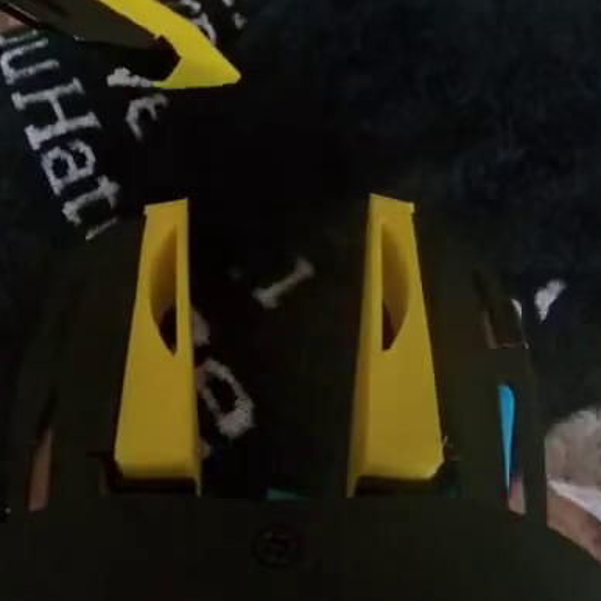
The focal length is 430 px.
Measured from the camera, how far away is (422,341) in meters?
0.081

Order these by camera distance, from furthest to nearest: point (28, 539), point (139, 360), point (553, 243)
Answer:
1. point (553, 243)
2. point (139, 360)
3. point (28, 539)

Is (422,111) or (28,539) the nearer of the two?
(28,539)

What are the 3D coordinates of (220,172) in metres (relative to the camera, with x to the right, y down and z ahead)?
(-0.053, -0.084, 0.275)

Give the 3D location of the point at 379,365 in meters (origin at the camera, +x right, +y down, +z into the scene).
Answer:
(0.014, 0.012, 0.078)

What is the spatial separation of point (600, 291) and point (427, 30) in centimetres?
20.6

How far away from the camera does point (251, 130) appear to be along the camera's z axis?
0.283 meters

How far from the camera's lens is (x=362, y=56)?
0.866 feet

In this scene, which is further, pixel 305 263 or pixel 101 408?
pixel 305 263

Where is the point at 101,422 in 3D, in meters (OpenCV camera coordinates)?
(-0.032, 0.021, 0.067)

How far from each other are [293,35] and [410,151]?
5.15 inches

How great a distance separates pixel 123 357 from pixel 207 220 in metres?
0.196

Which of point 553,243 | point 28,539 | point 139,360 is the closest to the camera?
point 28,539

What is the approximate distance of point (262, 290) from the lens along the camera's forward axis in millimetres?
230

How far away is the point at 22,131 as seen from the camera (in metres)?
0.243

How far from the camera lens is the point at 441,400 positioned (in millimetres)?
73

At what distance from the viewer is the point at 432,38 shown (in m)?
0.248

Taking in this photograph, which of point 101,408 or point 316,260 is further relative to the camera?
point 316,260

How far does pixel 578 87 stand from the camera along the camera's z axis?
227mm

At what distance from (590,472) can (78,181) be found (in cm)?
58.8

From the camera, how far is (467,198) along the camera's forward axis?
0.239 m

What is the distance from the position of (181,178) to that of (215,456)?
0.579 feet

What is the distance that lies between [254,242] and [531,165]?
17.1cm
